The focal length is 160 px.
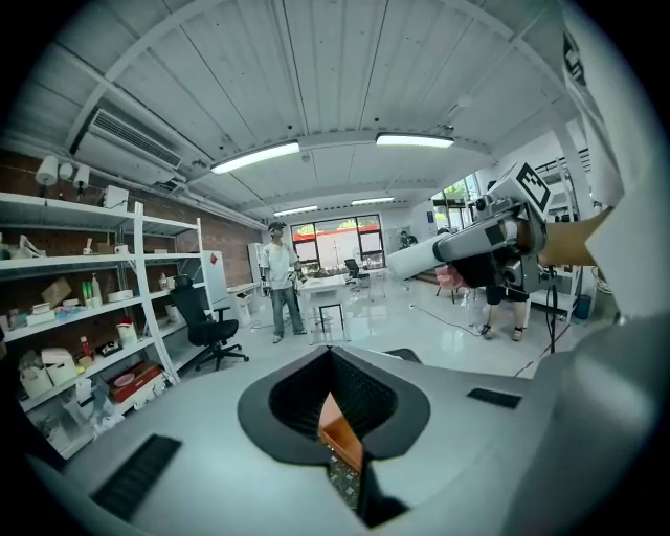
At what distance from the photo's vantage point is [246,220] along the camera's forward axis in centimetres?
384.0

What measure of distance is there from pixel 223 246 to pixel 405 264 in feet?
13.550

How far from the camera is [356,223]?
14.446 feet

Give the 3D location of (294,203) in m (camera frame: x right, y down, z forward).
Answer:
(-1.018, -1.778, 4.126)

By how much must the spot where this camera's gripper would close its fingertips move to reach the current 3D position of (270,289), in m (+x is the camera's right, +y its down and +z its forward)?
(-0.865, 0.252, 2.018)

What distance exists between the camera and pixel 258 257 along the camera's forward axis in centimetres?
439.7

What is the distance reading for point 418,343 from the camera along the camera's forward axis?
5.271ft

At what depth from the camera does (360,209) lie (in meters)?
4.370

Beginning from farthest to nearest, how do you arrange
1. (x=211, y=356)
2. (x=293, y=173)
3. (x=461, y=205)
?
(x=461, y=205) > (x=293, y=173) > (x=211, y=356)

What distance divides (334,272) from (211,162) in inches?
146.59

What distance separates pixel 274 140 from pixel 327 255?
10.241 feet

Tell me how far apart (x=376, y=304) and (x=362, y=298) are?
540 mm

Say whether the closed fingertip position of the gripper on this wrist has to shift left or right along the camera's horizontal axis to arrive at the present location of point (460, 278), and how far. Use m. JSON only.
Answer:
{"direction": "right", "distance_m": 0.164}

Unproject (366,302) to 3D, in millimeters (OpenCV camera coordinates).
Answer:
(783, 761, 3408)

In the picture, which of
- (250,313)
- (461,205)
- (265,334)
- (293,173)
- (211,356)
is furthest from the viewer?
(461,205)

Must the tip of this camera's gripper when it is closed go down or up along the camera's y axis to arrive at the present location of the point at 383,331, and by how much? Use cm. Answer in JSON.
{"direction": "down", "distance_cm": 83.9}

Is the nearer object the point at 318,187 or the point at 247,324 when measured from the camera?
the point at 247,324

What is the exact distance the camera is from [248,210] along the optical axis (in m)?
3.709

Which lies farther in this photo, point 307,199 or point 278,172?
point 307,199

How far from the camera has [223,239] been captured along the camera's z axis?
10.869 feet

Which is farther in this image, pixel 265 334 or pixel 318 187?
pixel 318 187

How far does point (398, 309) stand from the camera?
268.8cm

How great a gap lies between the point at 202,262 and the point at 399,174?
4.184 meters

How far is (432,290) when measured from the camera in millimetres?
3296

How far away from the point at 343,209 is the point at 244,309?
3616 mm

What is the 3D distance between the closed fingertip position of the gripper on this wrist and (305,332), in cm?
245.9

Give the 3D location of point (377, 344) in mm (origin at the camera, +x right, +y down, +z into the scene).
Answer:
(562, 948, 1784)
